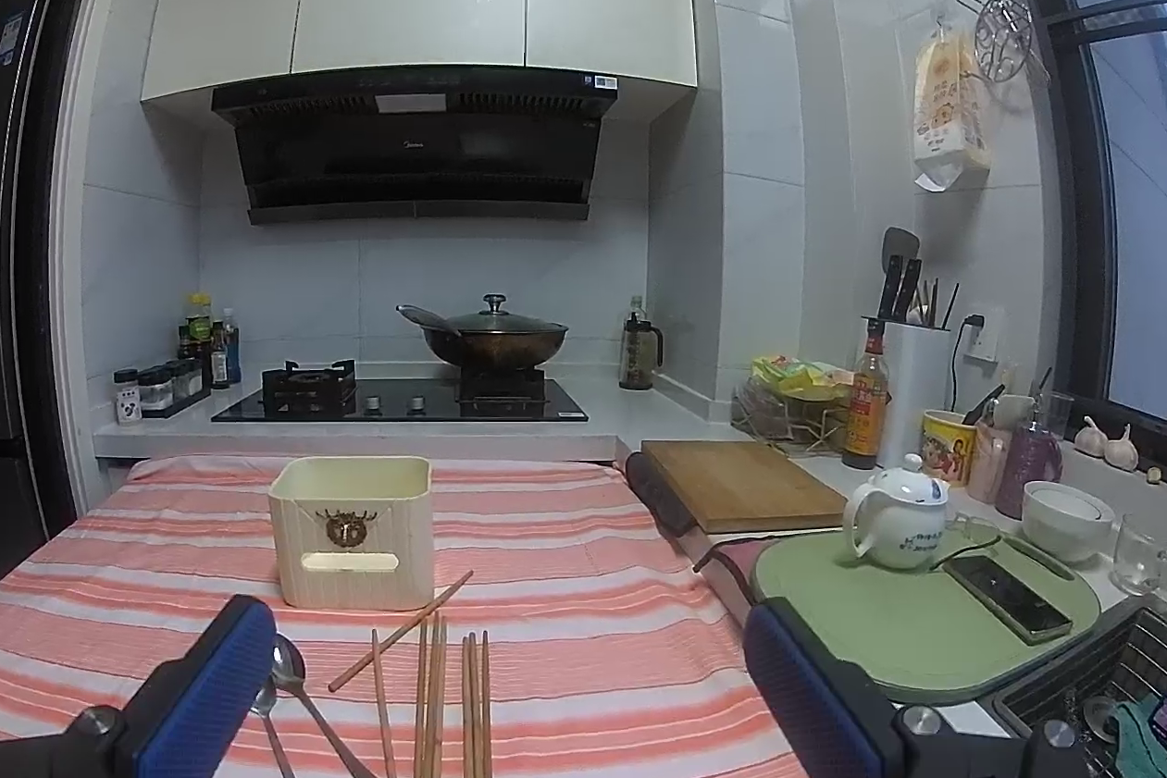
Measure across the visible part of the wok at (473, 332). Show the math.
Actual size ≈ 29.7 cm
Endpoints: (424, 332), (565, 332)
Size in pixels = 565 - 424 = 141 px
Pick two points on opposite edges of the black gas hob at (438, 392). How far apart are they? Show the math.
Actual size ≈ 69.0 cm
Endpoints: (258, 391), (567, 393)
Size in pixels = sqrt((567 - 258)^2 + (393 - 391)^2) = 309 px
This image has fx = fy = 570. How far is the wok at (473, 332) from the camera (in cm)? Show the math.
Distance = focal length * actual size / size in pixels = 570 * 29.7 / 141 = 120.1 cm
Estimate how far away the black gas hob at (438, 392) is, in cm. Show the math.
Distance = focal length * actual size / size in pixels = 570 * 69.0 / 309 = 127.3 cm
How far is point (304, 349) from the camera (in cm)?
148.7
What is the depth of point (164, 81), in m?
0.929
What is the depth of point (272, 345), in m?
1.476
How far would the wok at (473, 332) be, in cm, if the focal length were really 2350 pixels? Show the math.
Distance = focal length * actual size / size in pixels = 2350 * 29.7 / 141 = 495.0 cm
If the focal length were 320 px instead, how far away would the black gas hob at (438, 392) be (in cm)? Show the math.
Distance = focal length * actual size / size in pixels = 320 * 69.0 / 309 = 71.5 cm
